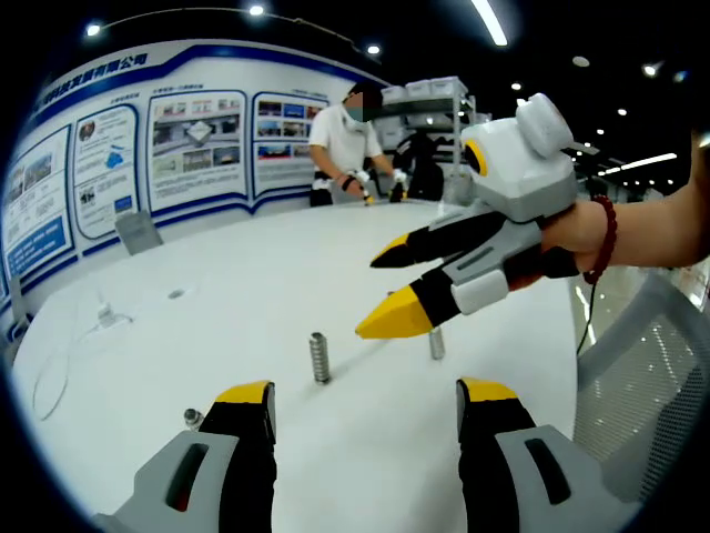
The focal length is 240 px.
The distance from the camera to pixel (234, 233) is 31.3 inches.
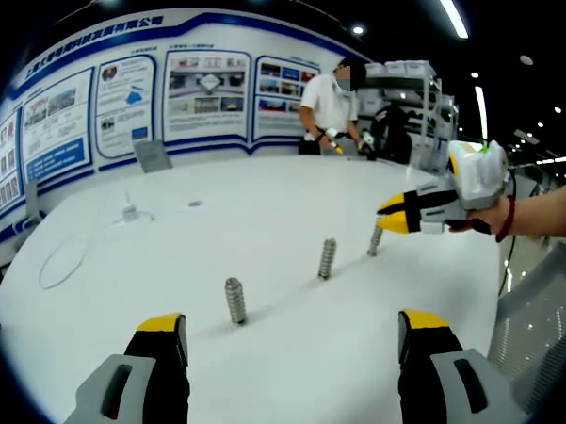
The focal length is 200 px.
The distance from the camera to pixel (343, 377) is 4.8 inches.
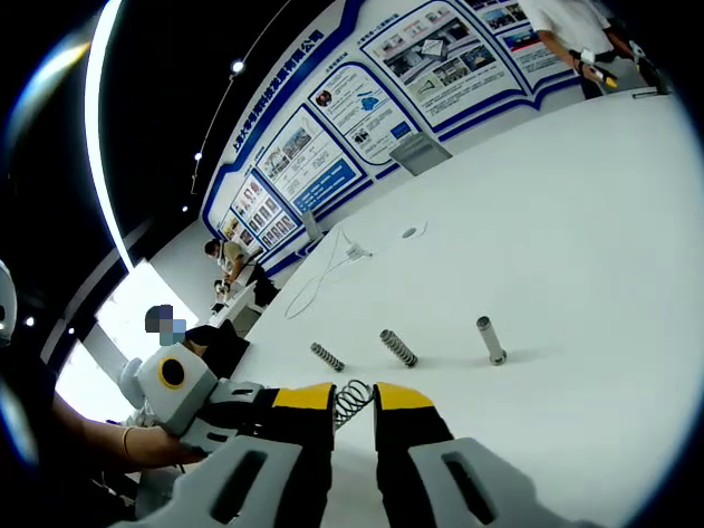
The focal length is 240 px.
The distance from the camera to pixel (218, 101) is 85.0 inches.
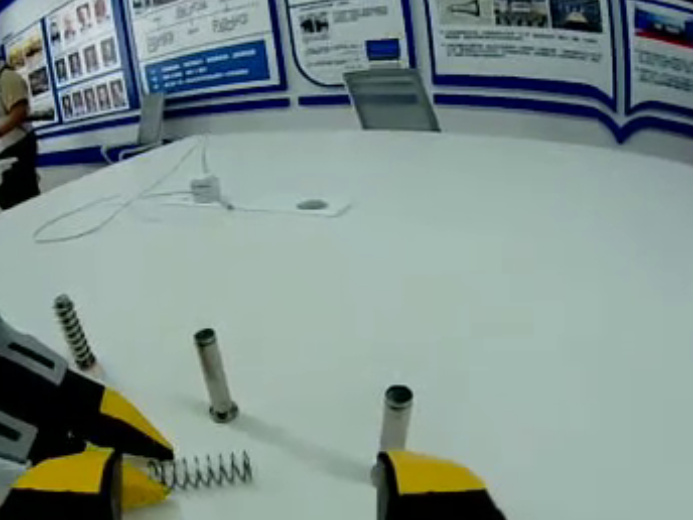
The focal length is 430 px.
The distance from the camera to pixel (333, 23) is 80.1 inches.
